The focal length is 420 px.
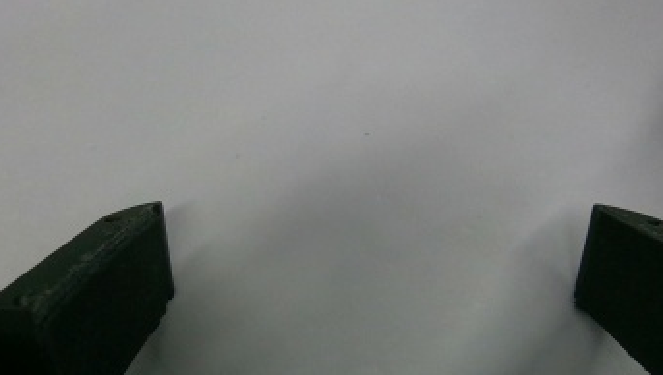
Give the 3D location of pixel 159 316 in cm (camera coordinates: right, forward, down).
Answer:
(-3.4, 8.2, 2.5)

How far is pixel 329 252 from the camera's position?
10.4 centimetres

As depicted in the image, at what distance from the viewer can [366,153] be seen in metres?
0.117

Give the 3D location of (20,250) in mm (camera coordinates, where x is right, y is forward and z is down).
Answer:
(-79, 107, 16)

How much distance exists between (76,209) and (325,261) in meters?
0.067

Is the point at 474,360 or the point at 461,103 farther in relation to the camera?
the point at 461,103

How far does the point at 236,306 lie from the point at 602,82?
12.4 cm

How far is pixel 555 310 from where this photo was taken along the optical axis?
96 millimetres

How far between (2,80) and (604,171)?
0.590ft

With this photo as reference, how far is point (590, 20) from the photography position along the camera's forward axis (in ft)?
0.454

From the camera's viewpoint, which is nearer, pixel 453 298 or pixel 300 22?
pixel 453 298

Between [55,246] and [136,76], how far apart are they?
0.188 ft

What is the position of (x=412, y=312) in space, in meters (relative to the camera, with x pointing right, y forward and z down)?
(0.019, 0.097, 0.029)

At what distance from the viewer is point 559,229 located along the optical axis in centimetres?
10.5

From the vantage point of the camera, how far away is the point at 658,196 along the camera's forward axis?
0.108 meters

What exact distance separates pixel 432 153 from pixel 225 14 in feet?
0.276

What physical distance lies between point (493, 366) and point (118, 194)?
103mm

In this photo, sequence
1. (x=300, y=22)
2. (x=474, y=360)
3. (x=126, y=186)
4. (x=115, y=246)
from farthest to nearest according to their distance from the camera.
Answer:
(x=300, y=22) > (x=126, y=186) > (x=474, y=360) > (x=115, y=246)

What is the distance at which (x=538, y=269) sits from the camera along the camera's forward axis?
10.1 cm

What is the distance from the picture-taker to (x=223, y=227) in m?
0.108

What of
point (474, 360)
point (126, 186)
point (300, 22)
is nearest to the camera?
point (474, 360)

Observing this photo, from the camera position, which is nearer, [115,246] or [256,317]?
[115,246]

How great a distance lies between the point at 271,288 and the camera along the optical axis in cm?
10.1
